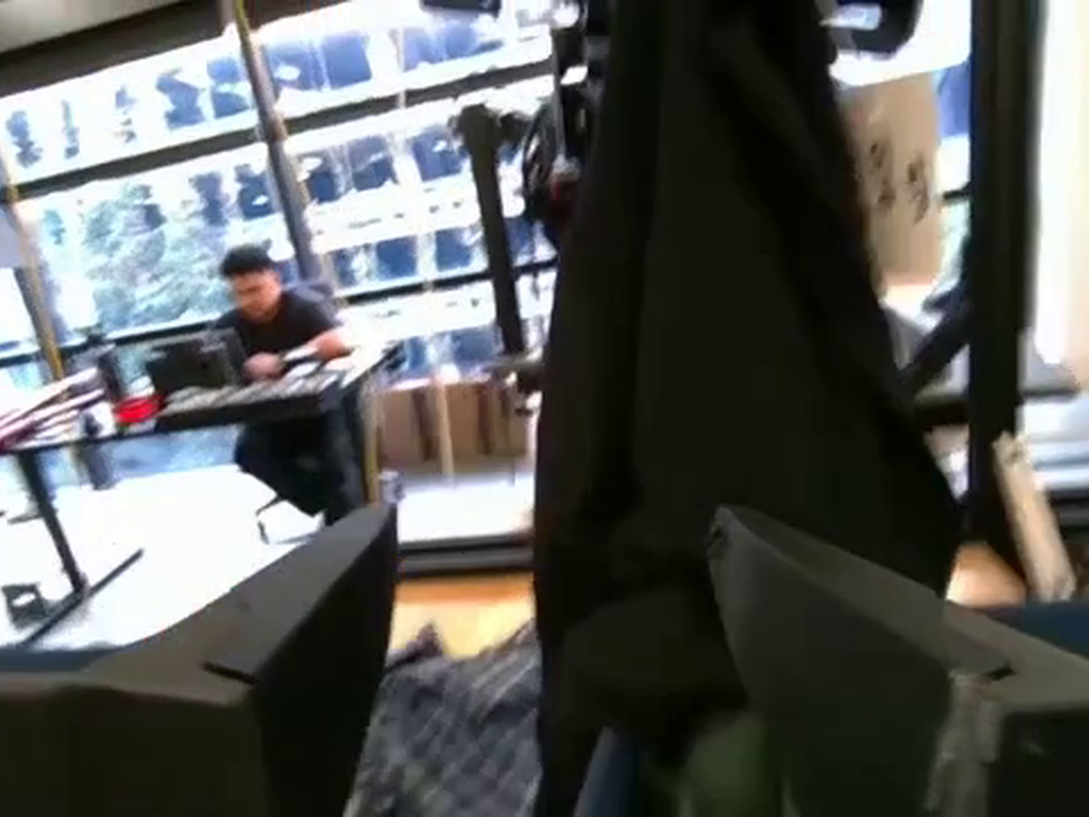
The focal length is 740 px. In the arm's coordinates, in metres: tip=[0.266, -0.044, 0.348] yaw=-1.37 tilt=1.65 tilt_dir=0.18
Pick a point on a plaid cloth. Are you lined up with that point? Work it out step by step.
Plaid cloth: pixel (450, 750)
Where the gripper would land if lowered straight down: below the image
Offset right in the image ≈ -0.085 m
Offset up in the image ≈ 0.319 m
Image right, in the arm's axes = (cos(yaw), sin(yaw)) = (cos(-1.37), sin(-1.37)) = (0.199, -0.980)
Image up, in the arm's axes = (-sin(yaw), cos(yaw)) = (0.980, 0.199)
Move = offset right × image right + offset up × image up = -0.085 × (0.199, -0.980) + 0.319 × (0.980, 0.199) = (0.296, 0.147) m
New position = tip + move = (0.266, -0.044) + (0.296, 0.147) = (0.562, 0.103) m
Distance to move = √(0.296² + 0.147²) = 0.330 m
Lined up (within 0.02 m)? 0.330 ≥ 0.02, so no
